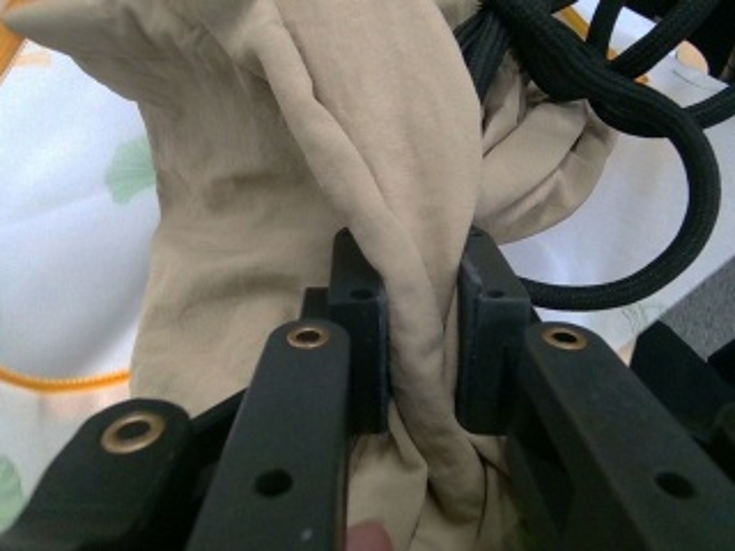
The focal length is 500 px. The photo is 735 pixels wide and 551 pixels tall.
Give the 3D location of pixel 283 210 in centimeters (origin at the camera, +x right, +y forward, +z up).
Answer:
(-1.9, 11.6, 1.5)

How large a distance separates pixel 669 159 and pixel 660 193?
0.017 m

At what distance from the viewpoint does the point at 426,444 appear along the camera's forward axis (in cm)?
9.1

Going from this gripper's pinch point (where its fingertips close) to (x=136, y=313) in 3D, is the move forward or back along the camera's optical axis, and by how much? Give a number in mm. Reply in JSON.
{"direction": "forward", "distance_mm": 77}

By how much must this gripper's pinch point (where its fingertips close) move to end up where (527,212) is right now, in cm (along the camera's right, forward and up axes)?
(2.8, 1.2, 1.8)

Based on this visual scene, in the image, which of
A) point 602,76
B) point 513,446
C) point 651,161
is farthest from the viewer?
point 651,161

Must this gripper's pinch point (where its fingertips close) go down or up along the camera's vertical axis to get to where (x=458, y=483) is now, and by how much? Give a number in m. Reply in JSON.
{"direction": "down", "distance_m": 0.036}

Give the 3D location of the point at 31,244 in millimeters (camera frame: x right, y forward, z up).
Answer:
(-130, 194, 12)

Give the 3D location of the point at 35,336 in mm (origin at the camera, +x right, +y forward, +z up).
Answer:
(-119, 179, -22)

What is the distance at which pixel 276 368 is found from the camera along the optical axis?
69 mm

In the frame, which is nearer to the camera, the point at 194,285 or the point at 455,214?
the point at 455,214

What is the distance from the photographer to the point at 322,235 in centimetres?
11.0

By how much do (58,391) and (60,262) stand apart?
5.1 centimetres

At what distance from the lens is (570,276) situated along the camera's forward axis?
0.753 feet

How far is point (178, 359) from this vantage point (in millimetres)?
127

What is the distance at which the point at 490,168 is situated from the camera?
11.4cm

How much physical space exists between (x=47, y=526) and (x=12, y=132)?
22.5cm

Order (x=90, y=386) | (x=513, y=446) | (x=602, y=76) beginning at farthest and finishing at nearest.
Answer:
1. (x=90, y=386)
2. (x=602, y=76)
3. (x=513, y=446)

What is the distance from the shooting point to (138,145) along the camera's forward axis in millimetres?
222

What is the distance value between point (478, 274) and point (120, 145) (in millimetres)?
194

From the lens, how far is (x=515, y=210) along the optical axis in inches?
4.78

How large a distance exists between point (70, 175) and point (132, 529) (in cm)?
20.3

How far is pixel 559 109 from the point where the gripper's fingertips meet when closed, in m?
0.057

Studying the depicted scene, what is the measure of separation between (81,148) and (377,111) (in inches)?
7.14

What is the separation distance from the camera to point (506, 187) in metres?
0.113

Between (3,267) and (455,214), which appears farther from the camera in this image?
(3,267)

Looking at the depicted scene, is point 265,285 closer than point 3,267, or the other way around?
point 265,285
